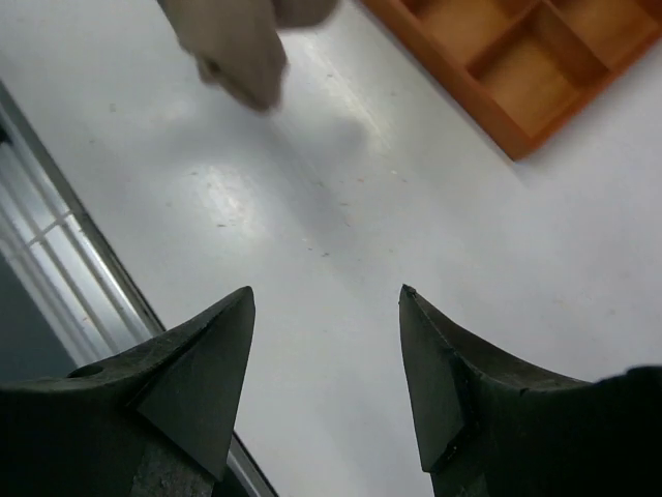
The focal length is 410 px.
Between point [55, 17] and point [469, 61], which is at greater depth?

point [55, 17]

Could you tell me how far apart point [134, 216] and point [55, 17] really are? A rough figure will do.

0.22 m

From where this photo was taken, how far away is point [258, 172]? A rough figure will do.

0.40 m

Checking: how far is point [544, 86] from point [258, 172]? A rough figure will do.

0.28 m

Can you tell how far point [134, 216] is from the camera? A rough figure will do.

0.41 m

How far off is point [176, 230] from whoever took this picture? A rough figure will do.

0.41 m

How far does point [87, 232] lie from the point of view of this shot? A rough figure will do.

0.42 m

